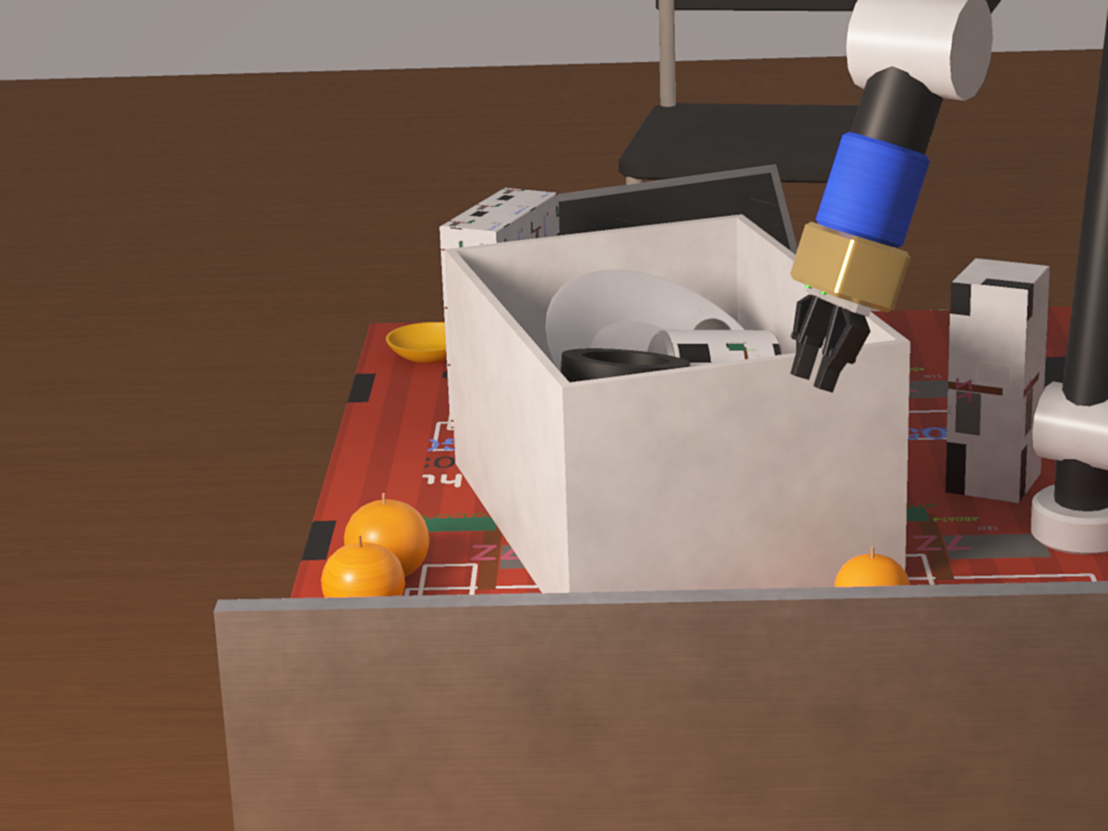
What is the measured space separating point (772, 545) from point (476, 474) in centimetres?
36.1

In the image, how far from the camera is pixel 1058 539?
2.082 meters

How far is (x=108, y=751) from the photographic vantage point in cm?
307.1

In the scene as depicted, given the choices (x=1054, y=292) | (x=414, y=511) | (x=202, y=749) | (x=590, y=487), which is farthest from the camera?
(x=1054, y=292)

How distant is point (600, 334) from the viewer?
216.8 cm

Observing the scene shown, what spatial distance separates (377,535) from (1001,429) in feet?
1.917

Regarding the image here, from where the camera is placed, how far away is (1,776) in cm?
301.8

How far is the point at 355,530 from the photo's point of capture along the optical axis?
2052 millimetres

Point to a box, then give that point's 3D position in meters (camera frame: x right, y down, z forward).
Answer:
(995, 378), at (0.402, -0.034, 2.156)

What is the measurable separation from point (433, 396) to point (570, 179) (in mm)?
3107

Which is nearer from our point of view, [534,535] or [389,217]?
[534,535]

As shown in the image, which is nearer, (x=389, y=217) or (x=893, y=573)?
(x=893, y=573)

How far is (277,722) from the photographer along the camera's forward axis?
1774mm

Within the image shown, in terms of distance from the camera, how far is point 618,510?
76.35 inches

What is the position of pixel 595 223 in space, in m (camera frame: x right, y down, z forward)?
(0.045, -0.210, 2.602)

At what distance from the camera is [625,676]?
5.752ft

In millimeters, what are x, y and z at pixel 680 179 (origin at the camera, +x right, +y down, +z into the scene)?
(142, -263, 2645)

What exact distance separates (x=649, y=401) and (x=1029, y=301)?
0.418 meters
